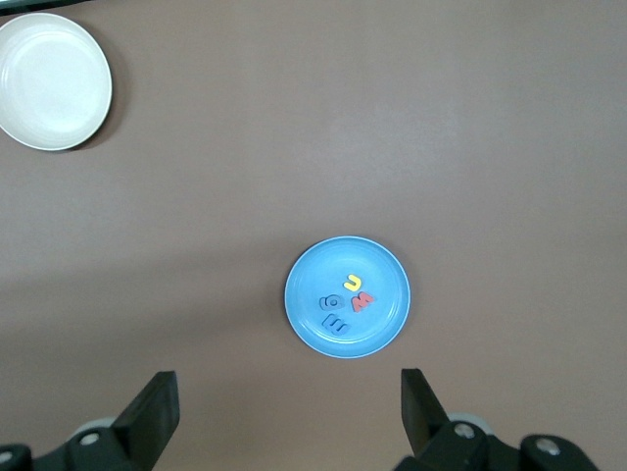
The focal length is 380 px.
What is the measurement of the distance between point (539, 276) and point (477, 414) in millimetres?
256

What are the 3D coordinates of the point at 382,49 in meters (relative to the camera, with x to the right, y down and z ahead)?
(0.102, -0.286, 0.576)

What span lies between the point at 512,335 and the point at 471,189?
0.825 ft

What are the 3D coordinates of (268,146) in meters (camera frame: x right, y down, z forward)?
(-0.073, -0.142, 0.595)

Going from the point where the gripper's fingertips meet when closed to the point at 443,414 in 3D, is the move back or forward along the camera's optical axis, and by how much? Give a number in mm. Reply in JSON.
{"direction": "back", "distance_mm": 47}

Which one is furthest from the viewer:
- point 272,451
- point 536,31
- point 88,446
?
point 272,451

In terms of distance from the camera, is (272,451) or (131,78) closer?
(131,78)

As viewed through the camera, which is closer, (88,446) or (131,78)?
(88,446)

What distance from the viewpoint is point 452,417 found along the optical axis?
643 millimetres

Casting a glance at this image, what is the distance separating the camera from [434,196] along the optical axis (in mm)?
601

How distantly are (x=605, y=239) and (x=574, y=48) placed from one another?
0.302 meters

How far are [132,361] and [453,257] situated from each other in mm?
562

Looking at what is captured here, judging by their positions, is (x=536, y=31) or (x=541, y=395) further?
(x=541, y=395)

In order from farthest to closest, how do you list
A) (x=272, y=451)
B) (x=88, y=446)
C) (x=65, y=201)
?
(x=272, y=451) → (x=65, y=201) → (x=88, y=446)

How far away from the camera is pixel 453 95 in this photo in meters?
0.583

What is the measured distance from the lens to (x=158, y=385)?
0.442 ft

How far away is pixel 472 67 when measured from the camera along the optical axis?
57.8 cm

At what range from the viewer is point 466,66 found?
1.895 ft

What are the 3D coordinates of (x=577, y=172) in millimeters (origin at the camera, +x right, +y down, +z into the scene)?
(414, -102, 593)

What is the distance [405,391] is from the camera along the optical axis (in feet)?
0.469

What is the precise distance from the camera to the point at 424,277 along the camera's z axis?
61.6 centimetres

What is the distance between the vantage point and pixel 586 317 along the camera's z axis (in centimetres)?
62.0

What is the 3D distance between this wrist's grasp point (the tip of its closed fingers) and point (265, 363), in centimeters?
50.3

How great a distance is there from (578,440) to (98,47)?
3.297 ft

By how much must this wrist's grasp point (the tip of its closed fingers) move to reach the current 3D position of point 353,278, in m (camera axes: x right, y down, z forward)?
(0.071, 0.007, 0.450)

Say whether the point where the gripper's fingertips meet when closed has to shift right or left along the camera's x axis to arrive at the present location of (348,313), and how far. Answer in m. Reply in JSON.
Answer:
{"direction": "right", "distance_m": 0.064}

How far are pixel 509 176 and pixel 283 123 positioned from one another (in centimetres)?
36.6
